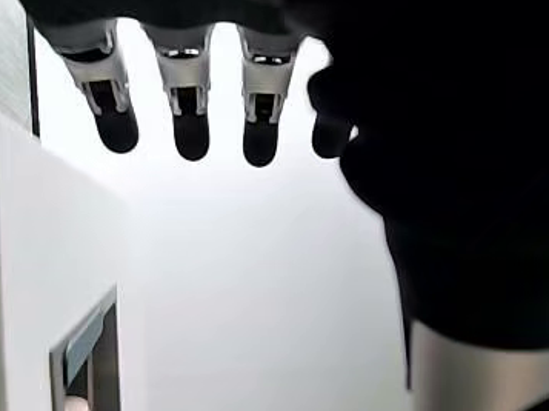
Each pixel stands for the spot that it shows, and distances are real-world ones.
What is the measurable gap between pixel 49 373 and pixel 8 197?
0.457ft

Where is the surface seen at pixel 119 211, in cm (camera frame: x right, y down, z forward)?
(-24.3, 1.1, 73.5)

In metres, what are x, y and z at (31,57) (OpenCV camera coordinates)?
(-1.394, -0.834, 2.808)

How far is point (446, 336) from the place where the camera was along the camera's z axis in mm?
60

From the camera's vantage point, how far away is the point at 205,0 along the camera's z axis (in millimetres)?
84

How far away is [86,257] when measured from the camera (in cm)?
47.2

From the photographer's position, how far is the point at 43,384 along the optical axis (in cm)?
30.9

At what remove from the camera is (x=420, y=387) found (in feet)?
0.221

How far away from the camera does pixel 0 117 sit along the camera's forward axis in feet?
0.847

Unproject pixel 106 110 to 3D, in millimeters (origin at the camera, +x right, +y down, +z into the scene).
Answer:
(-53, -30, 153)

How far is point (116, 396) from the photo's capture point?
2.133 feet

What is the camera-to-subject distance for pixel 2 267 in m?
0.248

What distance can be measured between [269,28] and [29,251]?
261mm

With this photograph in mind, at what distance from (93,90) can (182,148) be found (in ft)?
0.142

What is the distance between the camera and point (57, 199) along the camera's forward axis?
0.368 m

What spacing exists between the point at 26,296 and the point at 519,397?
0.294 meters
